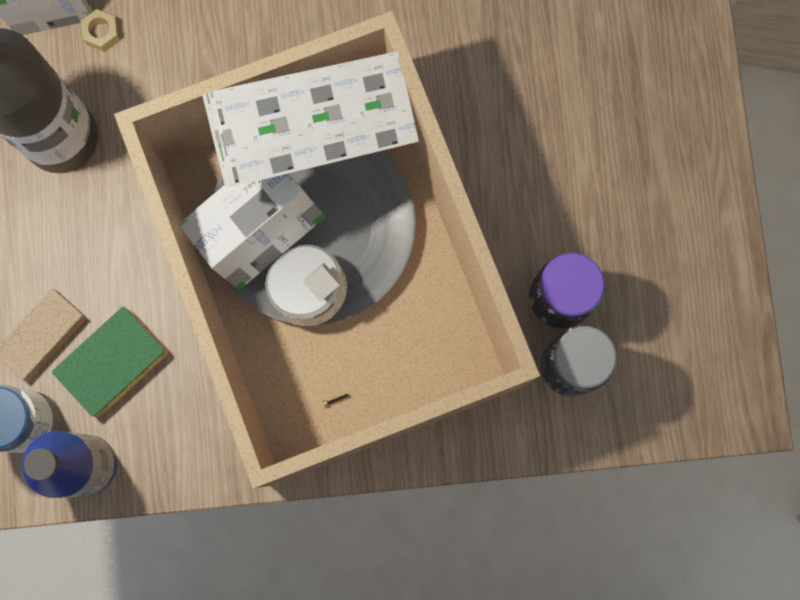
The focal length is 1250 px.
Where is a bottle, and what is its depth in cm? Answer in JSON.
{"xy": [68, 464], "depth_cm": 122.5}
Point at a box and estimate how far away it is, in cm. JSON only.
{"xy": [250, 226], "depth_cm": 129.5}
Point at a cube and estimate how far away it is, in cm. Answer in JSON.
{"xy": [321, 281], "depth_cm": 130.8}
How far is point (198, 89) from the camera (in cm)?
126.0
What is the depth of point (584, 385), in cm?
127.7
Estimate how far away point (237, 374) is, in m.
1.340
